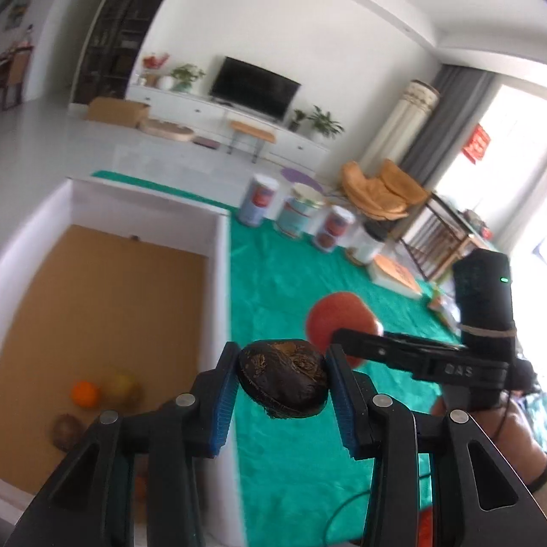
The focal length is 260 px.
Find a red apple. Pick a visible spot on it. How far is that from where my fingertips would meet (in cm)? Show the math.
Where the fingertips would meet: at (281, 350), depth ≈ 13.1 cm
Red apple: at (343, 309), depth ≈ 21.3 cm
Ahead = object depth - fingertip depth = 21.3 - 13.1 = 8.2 cm
Right of the fingertips ≈ 5.1 cm
Down from the fingertips ≈ -1.2 cm
Distance = √(ahead² + right² + down²) = √(8.2² + 5.1² + (-1.2)²) = 9.7 cm
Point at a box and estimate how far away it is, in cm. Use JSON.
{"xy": [108, 110], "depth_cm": 172.6}
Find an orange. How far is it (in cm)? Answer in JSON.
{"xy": [84, 394], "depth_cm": 20.4}
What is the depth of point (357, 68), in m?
2.052
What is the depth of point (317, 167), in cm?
271.8
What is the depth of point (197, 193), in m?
1.641
